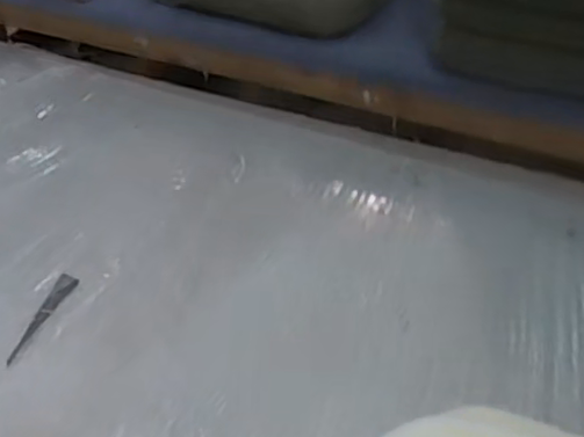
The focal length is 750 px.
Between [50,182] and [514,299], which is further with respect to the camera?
[50,182]

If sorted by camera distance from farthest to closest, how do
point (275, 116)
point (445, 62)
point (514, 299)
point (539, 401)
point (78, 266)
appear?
point (275, 116) → point (445, 62) → point (78, 266) → point (514, 299) → point (539, 401)

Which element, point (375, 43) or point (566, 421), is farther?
point (375, 43)

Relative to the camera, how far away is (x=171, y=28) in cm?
144.6

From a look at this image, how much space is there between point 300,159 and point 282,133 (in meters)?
0.077

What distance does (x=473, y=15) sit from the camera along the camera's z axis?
114.6cm

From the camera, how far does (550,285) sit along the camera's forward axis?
988 mm

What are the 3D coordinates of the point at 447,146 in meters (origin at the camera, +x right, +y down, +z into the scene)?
(0.265, -0.124, 1.272)

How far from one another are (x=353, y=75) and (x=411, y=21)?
14.4 cm

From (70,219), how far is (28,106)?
0.369 metres

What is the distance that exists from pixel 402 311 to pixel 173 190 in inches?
16.62

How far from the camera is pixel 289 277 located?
104.7cm

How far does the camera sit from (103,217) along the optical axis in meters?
1.172

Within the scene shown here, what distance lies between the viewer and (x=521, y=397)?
2.852 feet

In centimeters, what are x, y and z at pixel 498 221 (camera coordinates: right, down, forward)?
(30.5, 0.3, 111.7)

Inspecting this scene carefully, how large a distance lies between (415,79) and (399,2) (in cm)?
13.6

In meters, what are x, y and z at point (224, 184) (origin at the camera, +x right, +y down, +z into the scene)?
(-0.107, -0.055, 1.186)

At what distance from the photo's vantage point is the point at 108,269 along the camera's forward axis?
107.8 centimetres

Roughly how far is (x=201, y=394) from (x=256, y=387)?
6.6 centimetres

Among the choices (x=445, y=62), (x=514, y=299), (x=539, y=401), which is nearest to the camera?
(x=539, y=401)

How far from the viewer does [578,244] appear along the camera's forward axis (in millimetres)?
1060

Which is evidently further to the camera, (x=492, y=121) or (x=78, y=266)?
(x=492, y=121)

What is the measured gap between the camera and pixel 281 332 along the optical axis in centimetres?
98.3
